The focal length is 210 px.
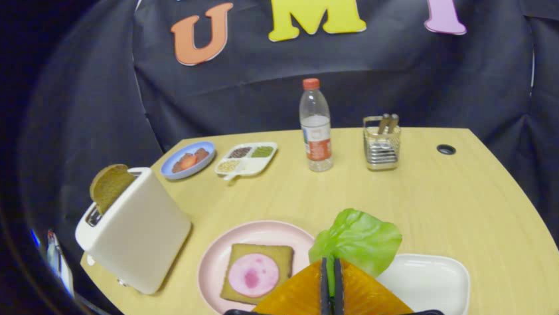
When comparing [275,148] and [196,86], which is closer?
[275,148]

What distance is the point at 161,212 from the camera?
0.323m

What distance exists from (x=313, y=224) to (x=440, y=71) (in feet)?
2.425

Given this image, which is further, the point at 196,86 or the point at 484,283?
the point at 196,86

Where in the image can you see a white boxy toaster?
[136,238]

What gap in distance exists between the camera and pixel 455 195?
302 millimetres

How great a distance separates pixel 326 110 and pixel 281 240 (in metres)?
0.292

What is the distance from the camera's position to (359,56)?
0.631m

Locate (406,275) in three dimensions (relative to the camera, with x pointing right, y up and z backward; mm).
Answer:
(157, -183, -205)

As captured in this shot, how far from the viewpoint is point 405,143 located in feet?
1.667

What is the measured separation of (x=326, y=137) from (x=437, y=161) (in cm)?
28.0

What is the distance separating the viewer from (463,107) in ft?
1.888

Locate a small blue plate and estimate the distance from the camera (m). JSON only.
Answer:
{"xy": [187, 159], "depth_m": 0.641}

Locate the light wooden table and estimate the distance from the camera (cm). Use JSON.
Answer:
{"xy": [441, 204], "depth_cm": 29.9}

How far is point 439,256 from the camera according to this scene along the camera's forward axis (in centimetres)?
20.4

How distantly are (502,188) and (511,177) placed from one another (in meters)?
0.069

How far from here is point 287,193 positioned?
1.447ft

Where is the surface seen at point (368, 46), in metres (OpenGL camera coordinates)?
(0.270, 0.452, -0.600)

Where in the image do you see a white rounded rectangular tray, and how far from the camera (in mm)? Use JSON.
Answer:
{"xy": [431, 281], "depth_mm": 180}

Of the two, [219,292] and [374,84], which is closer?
[219,292]

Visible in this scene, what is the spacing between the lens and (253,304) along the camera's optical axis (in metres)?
0.211

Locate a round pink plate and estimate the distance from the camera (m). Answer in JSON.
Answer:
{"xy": [212, 257], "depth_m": 0.298}

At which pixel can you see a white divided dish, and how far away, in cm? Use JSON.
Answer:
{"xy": [247, 159], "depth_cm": 56.6}
